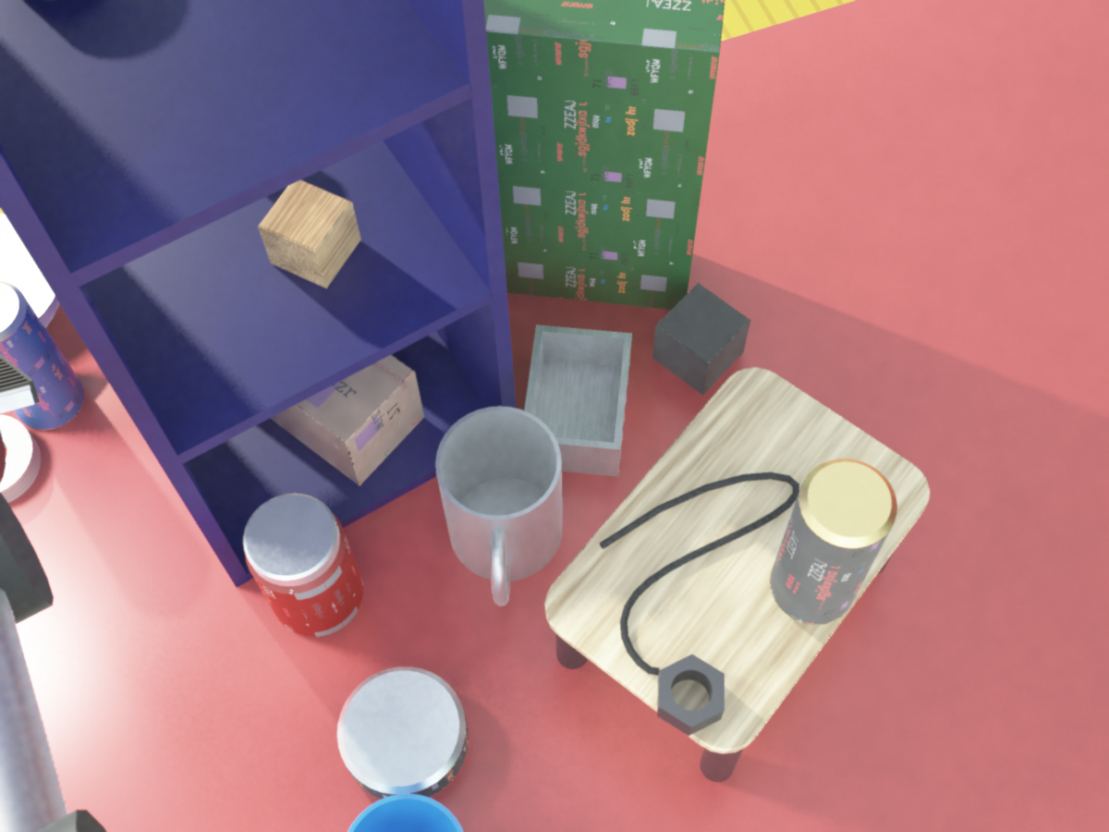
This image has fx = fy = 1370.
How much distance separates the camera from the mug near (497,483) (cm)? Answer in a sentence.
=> Measured from the camera, the mug near (497,483) is 101.4 cm away.
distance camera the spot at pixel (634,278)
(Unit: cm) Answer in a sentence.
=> From the lens, the spot at pixel (634,278) is about 105.4 cm away.
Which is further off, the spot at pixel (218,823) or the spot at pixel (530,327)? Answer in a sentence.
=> Between the spot at pixel (218,823) and the spot at pixel (530,327), the more distant from the lens is the spot at pixel (530,327).
